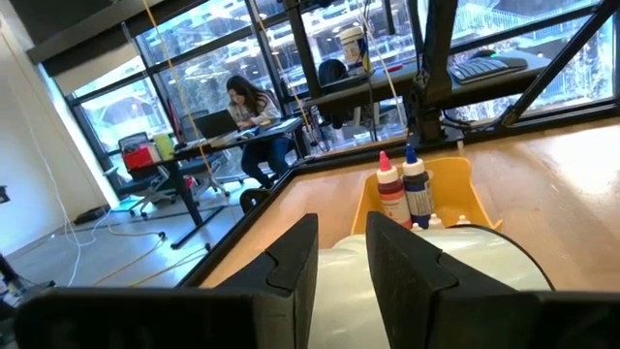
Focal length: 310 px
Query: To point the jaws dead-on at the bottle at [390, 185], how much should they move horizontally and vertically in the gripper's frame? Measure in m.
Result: right 0.097 meters, down 0.103 meters
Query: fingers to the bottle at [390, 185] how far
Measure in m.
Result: 0.340 meters
